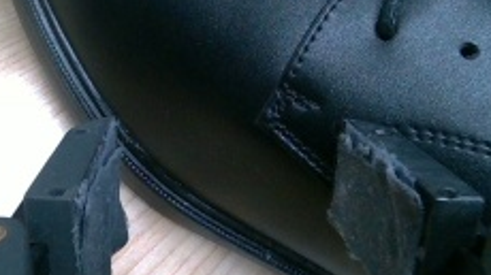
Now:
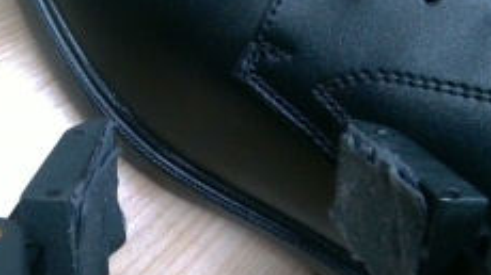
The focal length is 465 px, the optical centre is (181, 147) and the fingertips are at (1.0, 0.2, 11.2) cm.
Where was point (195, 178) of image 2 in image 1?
[210, 216]
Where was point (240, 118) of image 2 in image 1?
[260, 164]
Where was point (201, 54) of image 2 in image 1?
[220, 97]
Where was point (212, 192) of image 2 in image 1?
[227, 231]
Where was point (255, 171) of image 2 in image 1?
[273, 216]
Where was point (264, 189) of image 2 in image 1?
[282, 233]
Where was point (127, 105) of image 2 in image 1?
[139, 141]
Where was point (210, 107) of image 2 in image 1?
[228, 151]
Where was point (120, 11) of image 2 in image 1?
[134, 48]
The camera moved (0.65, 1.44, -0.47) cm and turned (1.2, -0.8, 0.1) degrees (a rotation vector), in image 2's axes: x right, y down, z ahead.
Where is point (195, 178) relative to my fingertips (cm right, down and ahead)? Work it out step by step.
Same point in image 1: (210, 216)
Lens distortion: small
With the camera's turn undone = (210, 216) rotated by (-1.2, 0.8, -0.1) degrees = (217, 226)
Parallax in y = 226 - 178 = 48 px
Pixels from centre = 226 - 147 = 79 px
Depth = (focal length * move down - pixels from centre * move ahead) / parallax = (465 * 1.44 - 79 * (-0.47)) / 48 = (669.6 - (-37.13)) / 48 = 706.73 / 48 = 14.7 cm
Right of the camera = (x - centre x) * depth / focal length = (195 - 181) * 14.7 / 465 = 0.4 cm
Down from the camera = (y - centre y) * depth / focal length = (178 - 147) * 14.7 / 465 = 1.0 cm
From the fingertips = (right, down, depth) - fingertips = (0.4, 1.0, 14.7) - (1.0, 0.2, 11.2) = (-0.6, 0.8, 3.5) cm
Is that point where the fingertips would close? no
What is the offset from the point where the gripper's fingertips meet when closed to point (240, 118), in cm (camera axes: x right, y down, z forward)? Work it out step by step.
Same point in image 1: (260, 164)
Lens distortion: small
With the camera's turn undone = (260, 164) rotated by (-1.2, 0.8, -0.1) degrees = (267, 174)
Parallax in y = 174 - 118 = 56 px
Pixels from centre = 174 - 147 = 27 px
Depth = (focal length * move down - pixels from centre * move ahead) / parallax = (465 * 1.44 - 27 * (-0.47)) / 56 = (669.6 - (-12.69)) / 56 = 682.29 / 56 = 12.2 cm
Right of the camera = (x - centre x) * depth / focal length = (240 - 181) * 12.2 / 465 = 1.5 cm
Down from the camera = (y - centre y) * depth / focal length = (118 - 147) * 12.2 / 465 = -0.8 cm
From the fingertips = (right, down, depth) - fingertips = (1.5, -0.8, 12.2) - (1.0, 0.2, 11.2) = (0.5, -1.0, 1.0) cm
Is that point where the fingertips would close? maybe
